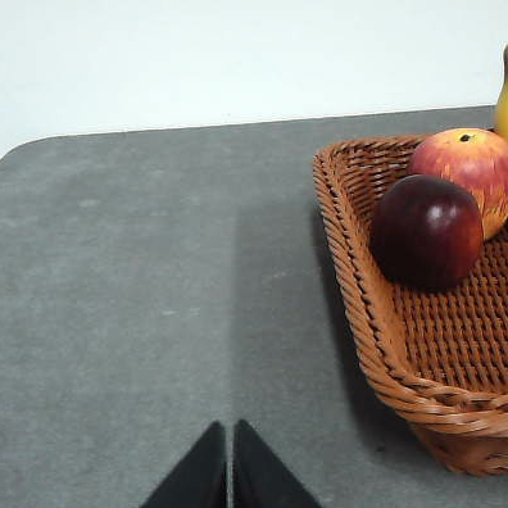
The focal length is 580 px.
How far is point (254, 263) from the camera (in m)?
0.415
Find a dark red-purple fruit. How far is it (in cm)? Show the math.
Location: (427, 223)
Edges: (372, 218), (481, 245)
Span in pixels = sqrt((481 - 372)**2 + (245 - 218)**2) = 112 px
Physical span ~ 6.2 cm
Depth = focal length * physical span / span in pixels = 580 * 6.2 / 112 = 32.1 cm
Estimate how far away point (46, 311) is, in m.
0.382
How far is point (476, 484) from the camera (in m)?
0.246
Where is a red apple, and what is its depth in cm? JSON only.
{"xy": [475, 159], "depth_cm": 35.7}
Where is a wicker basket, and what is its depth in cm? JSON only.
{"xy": [507, 375], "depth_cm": 28.1}
